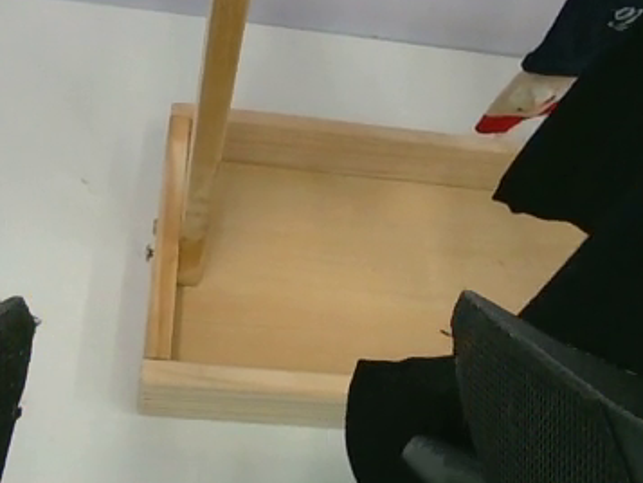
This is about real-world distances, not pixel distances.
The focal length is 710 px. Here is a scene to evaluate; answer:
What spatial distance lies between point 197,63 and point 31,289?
0.916 ft

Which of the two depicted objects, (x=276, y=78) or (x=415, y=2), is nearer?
(x=276, y=78)

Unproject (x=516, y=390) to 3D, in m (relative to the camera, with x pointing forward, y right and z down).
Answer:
(0.115, 0.030, 0.023)

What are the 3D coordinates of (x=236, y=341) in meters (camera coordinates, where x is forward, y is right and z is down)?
(0.492, -0.060, 0.070)

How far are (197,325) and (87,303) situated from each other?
0.079 m

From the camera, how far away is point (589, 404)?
0.091 metres

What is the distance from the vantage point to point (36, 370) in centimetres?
44.9

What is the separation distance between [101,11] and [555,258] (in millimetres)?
475

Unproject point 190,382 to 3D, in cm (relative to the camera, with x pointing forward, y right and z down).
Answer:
(41.7, -7.9, 8.4)

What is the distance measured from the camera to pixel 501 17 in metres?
0.756

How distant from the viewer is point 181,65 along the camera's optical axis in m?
0.647

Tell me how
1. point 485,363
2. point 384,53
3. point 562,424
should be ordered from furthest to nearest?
point 384,53, point 485,363, point 562,424

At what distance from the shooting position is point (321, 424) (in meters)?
0.471

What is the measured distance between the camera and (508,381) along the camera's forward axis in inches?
4.65

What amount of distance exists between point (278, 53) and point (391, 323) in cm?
30.7

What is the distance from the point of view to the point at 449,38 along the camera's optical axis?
2.527 feet

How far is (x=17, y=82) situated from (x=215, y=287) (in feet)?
0.872

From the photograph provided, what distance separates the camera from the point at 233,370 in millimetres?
428

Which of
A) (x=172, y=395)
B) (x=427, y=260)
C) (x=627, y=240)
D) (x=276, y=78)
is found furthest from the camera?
(x=276, y=78)

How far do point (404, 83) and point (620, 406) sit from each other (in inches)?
25.24

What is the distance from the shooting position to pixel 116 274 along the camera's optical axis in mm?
504

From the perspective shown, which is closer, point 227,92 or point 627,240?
point 627,240
